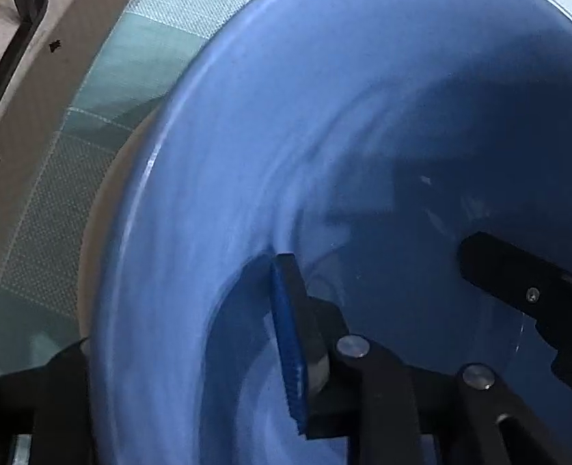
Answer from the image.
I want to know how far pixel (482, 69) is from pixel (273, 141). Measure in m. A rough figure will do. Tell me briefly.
Straight line: 0.07 metres.
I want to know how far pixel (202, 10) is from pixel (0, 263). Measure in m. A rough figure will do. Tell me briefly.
Straight line: 0.16 metres.
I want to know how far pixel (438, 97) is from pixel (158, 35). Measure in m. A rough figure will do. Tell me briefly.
Straight line: 0.13 metres.
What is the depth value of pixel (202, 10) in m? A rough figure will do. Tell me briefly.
That's 0.19 metres.
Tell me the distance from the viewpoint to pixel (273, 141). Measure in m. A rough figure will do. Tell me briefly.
Looks like 0.10 metres.
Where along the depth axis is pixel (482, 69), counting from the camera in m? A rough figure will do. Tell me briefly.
0.12 metres.
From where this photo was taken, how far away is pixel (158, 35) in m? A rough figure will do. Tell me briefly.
Somewhere near 0.18 metres.
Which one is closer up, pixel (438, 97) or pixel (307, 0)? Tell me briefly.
That's pixel (307, 0).
